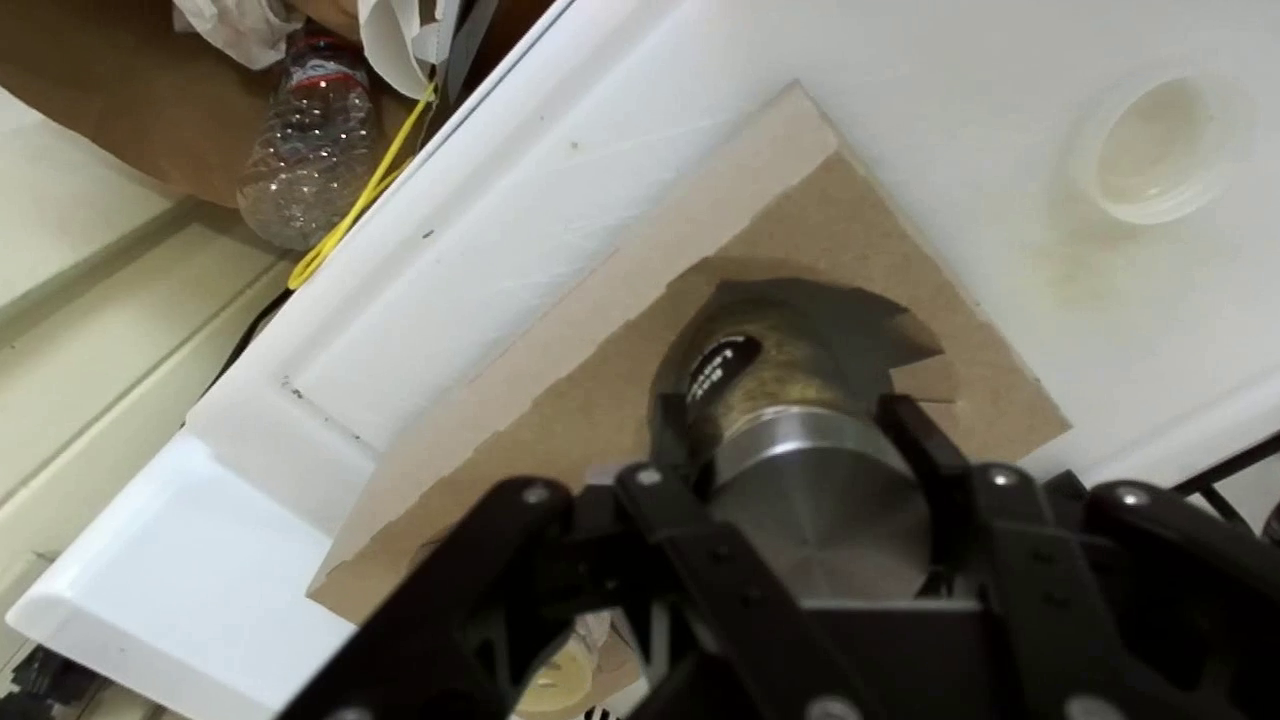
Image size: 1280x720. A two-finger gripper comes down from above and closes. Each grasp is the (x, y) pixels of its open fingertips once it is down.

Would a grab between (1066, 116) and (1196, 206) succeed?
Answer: Yes

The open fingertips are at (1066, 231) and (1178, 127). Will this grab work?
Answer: Yes

